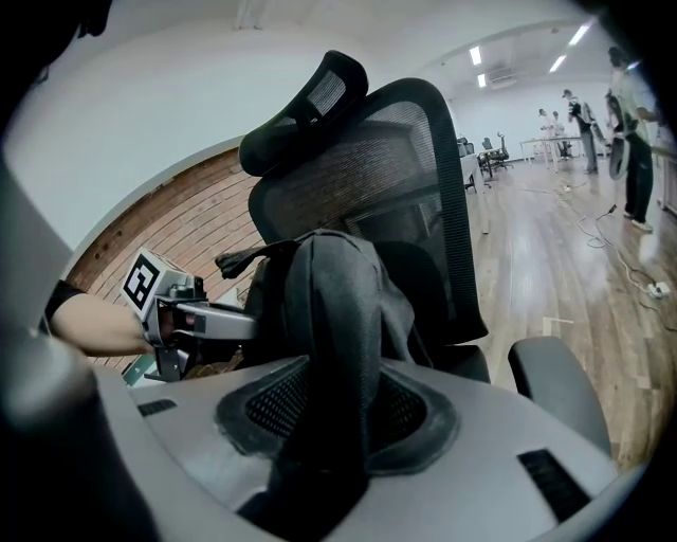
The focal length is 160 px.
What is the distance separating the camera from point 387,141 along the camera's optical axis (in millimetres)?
228

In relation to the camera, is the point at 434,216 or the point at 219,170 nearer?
the point at 434,216

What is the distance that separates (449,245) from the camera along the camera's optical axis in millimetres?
239

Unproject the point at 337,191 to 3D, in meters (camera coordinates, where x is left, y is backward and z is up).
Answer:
(0.004, -0.308, 0.170)

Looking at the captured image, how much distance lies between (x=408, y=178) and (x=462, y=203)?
99 mm

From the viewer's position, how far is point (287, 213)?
0.38 m

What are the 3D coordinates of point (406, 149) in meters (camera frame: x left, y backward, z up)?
(-0.114, -0.221, 0.211)

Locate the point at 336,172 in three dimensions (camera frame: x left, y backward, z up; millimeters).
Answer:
(6, -292, 205)

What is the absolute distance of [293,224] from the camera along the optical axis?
38.2cm

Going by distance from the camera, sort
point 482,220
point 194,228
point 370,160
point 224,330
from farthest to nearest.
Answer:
point 482,220 > point 194,228 > point 370,160 > point 224,330

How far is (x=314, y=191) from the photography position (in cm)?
32.8

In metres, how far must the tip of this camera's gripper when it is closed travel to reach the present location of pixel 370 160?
0.31

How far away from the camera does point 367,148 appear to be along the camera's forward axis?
24.9 centimetres

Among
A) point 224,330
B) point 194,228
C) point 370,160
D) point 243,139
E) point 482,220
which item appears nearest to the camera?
point 224,330

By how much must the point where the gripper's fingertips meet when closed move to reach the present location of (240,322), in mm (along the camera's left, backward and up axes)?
(100, -46, 0)

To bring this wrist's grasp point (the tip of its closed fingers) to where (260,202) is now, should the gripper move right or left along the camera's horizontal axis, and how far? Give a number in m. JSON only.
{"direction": "left", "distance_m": 0.213}

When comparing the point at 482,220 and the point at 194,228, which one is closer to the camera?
the point at 194,228

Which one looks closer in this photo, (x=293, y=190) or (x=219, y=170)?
(x=293, y=190)

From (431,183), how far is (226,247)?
35.24 inches

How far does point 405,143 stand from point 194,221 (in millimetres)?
935

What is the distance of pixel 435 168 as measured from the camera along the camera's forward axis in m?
0.21

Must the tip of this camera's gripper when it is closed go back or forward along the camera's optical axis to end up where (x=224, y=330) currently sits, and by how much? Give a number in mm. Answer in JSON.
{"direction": "forward", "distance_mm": 37}

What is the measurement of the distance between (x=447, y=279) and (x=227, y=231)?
36.99 inches

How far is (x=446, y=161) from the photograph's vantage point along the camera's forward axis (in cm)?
19.2

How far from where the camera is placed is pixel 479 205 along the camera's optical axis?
124.9 centimetres

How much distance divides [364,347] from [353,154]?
1.063 ft

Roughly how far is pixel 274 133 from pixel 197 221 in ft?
2.17
